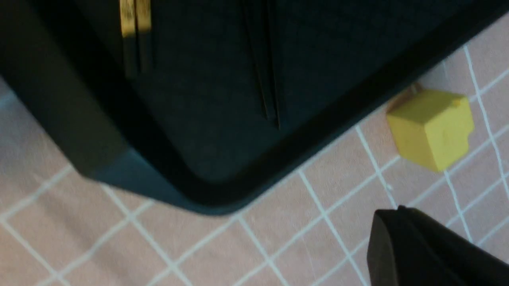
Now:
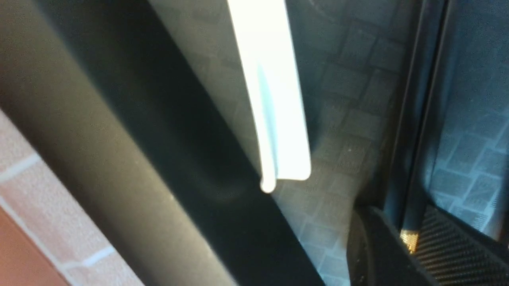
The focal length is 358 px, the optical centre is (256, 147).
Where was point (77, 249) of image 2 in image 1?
out of view
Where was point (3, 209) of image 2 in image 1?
out of view
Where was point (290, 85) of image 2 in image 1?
out of view
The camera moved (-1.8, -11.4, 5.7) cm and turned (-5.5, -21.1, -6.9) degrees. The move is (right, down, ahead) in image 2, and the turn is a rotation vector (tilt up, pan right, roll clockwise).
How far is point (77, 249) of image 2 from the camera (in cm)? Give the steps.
In image 1: out of view, so can't triangulate
Depth by eye ~ 13.8 cm
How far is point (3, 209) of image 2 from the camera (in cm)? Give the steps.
In image 1: out of view, so can't triangulate
Depth by eye ~ 13.3 cm
